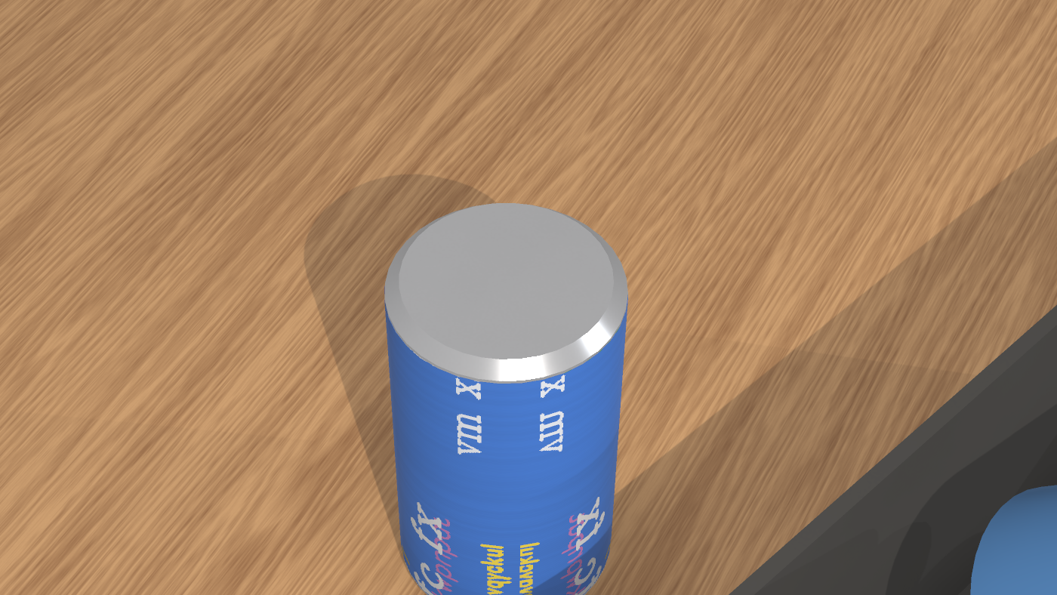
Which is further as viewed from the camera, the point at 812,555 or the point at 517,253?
the point at 517,253

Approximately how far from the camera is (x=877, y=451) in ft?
2.08

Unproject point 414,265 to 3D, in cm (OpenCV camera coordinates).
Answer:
(-3.1, -0.9, 52.0)

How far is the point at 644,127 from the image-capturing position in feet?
2.43

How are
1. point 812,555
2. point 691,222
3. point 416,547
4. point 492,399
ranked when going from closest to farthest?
1. point 812,555
2. point 492,399
3. point 416,547
4. point 691,222

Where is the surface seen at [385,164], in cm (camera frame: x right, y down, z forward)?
(-5.4, -5.0, 72.4)

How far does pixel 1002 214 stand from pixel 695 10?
0.16 metres

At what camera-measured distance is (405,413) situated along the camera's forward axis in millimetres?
531

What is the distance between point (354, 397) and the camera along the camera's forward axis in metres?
0.65

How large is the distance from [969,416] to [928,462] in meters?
0.02

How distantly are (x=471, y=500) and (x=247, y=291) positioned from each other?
17.4 cm

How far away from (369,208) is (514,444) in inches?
8.33

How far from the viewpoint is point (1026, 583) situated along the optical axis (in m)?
0.44

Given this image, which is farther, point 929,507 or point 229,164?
point 229,164

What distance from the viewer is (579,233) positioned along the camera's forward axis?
52.9cm

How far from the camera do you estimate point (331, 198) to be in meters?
0.71

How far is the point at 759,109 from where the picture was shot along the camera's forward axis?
2.452 ft
